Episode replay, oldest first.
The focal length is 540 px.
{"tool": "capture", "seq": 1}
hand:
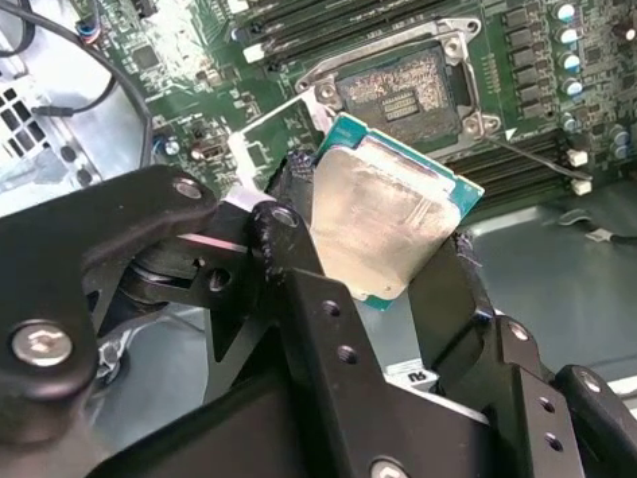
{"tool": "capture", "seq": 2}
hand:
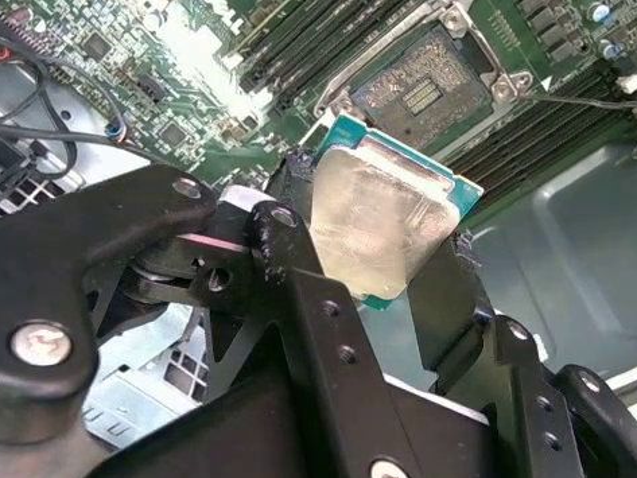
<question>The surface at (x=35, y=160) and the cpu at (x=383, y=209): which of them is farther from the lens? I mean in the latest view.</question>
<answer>the surface at (x=35, y=160)</answer>
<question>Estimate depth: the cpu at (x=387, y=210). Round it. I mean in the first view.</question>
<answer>roughly 14 cm</answer>
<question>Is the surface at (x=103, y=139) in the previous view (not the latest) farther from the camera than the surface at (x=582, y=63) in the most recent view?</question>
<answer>yes</answer>
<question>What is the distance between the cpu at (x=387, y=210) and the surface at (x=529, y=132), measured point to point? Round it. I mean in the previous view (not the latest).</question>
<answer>roughly 20 cm</answer>
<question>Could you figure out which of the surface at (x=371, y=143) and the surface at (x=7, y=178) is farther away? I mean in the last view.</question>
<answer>the surface at (x=7, y=178)</answer>
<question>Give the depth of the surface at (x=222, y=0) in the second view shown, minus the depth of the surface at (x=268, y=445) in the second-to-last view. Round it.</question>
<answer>20 cm</answer>
